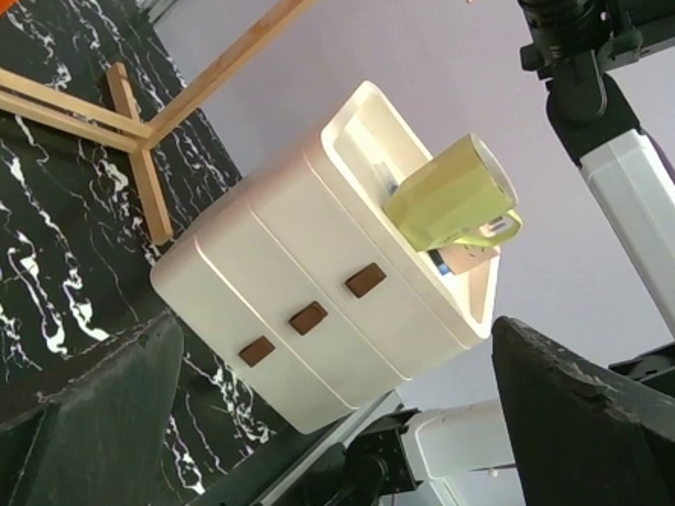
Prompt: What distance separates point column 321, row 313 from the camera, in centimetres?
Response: 60.9 centimeters

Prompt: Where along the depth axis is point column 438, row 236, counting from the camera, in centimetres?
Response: 56.5 centimeters

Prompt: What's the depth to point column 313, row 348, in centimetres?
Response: 63.5 centimeters

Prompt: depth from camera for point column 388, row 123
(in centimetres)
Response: 69.3 centimeters

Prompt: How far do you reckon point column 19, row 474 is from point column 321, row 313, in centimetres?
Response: 53.7 centimeters

